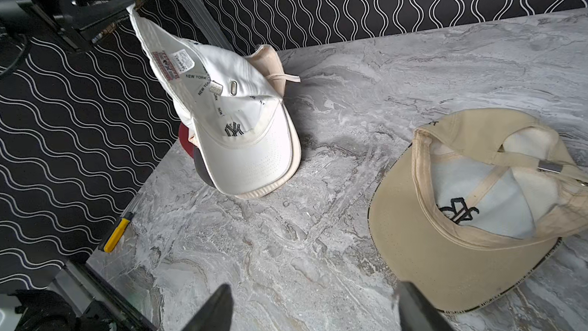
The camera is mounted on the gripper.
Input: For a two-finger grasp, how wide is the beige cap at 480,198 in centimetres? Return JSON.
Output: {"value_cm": 26.3}
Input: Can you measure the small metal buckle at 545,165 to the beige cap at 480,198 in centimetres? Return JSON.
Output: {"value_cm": 7.9}
